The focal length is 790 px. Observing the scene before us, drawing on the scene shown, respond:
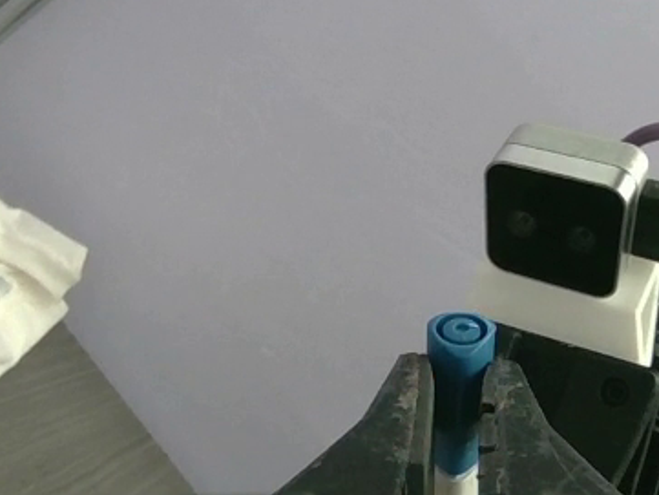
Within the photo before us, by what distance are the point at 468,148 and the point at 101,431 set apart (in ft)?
1.380

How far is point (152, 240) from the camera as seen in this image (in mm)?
824

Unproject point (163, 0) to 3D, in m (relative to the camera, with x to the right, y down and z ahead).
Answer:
(-0.158, -0.241, 0.823)

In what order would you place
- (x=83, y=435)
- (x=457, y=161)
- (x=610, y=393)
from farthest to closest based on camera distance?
1. (x=457, y=161)
2. (x=83, y=435)
3. (x=610, y=393)

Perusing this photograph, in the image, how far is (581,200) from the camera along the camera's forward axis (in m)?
0.210

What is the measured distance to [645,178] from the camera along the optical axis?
0.213 m

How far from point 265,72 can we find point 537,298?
0.610 m

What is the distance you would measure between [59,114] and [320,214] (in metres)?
0.282

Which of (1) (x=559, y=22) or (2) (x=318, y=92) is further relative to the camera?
(2) (x=318, y=92)

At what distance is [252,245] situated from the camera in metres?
0.801

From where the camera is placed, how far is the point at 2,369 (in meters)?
0.666

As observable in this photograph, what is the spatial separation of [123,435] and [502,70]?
1.608 ft

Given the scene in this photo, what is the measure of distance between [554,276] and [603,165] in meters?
0.038

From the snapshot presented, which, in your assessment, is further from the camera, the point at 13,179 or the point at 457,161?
the point at 13,179

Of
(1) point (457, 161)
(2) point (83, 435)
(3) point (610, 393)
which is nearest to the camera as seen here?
(3) point (610, 393)

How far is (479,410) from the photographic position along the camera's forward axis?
0.108 metres

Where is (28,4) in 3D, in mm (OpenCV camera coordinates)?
(-289, -237, 842)

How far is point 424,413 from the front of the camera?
0.111 meters

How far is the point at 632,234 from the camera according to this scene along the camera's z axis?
214 mm

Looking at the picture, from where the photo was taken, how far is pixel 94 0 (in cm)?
83.8

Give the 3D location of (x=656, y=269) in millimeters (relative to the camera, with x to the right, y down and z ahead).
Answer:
(97, 6, 223)

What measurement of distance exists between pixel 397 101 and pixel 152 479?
1.367 feet

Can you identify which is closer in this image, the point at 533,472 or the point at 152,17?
the point at 533,472
